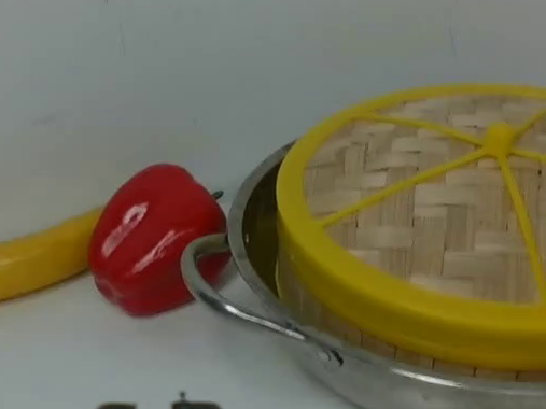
**Question:** Not the pixel distance, the real one: how far is point column 287, row 365 from point column 80, row 60?
[A] 15.8 cm
[B] 48.6 cm
[C] 33.4 cm
[D] 22.9 cm
**Answer:** D

**Question:** Taking depth into account, what's the distance between point column 245, row 108 and point column 338, row 251?
[A] 20.4 cm
[B] 35.7 cm
[C] 62.4 cm
**Answer:** A

**Question:** Now determine: point column 287, row 365 or point column 245, row 108, which is farther from the camera?
[A] point column 287, row 365
[B] point column 245, row 108
**Answer:** B

**Question:** Pick the farther one: point column 170, row 27 or point column 542, row 293.
[A] point column 170, row 27
[B] point column 542, row 293
**Answer:** A

**Question:** Okay, point column 338, row 251 versus point column 206, row 3: which one's closer to the camera?
[A] point column 338, row 251
[B] point column 206, row 3
**Answer:** A

**Question:** Say the depth of point column 80, row 60.
[A] 40.8 cm
[B] 60.6 cm
**Answer:** B

